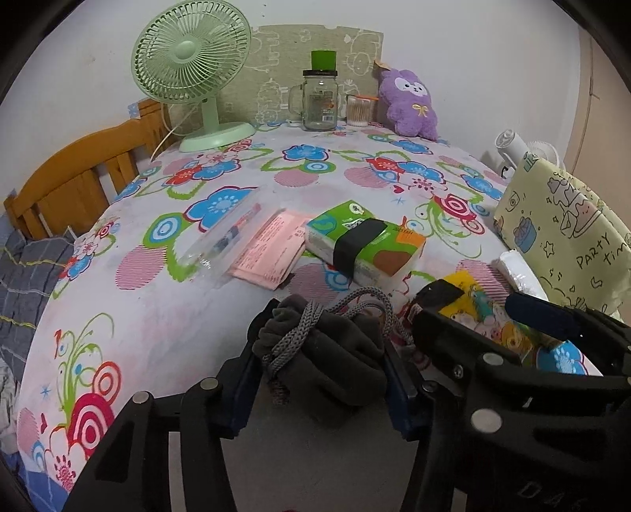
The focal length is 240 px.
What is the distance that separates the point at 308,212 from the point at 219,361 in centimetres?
15.3

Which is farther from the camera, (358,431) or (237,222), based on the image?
(237,222)

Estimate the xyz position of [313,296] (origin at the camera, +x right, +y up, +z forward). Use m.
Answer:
(-0.003, -0.014, 0.156)

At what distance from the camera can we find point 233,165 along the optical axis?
31.7cm

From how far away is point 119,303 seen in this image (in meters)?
0.145

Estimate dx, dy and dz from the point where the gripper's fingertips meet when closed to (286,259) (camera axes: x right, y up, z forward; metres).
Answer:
(-0.021, 0.046, 0.038)

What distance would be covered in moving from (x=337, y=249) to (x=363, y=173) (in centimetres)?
17.9

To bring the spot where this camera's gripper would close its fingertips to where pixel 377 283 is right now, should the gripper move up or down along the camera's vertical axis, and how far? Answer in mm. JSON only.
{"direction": "up", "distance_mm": 30}

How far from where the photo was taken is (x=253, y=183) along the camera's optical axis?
0.271 meters

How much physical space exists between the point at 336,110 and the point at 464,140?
0.519m

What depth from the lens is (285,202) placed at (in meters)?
0.237

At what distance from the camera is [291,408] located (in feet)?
0.350

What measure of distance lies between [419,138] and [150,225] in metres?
0.565

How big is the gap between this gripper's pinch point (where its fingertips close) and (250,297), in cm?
5.4

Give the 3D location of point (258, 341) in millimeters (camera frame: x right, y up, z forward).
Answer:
(-24, -27, 94)

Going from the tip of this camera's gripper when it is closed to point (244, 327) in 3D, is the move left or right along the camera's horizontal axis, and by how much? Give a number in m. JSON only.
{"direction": "left", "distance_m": 0.044}

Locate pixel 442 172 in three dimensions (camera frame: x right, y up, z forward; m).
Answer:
(0.196, 0.162, 0.322)

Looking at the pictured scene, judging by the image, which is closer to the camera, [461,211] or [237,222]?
[237,222]

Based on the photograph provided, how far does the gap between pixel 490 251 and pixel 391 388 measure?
0.628 feet

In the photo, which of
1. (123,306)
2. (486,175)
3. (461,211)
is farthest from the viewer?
(486,175)

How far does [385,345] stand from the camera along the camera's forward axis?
0.331ft

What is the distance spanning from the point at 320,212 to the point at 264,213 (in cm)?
5.5

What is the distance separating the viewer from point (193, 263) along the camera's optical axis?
0.508 feet

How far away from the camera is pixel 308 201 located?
0.237m

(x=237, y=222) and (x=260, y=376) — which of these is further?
(x=237, y=222)

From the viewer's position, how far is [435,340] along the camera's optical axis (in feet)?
0.284

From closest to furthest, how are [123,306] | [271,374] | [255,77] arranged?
[271,374]
[123,306]
[255,77]
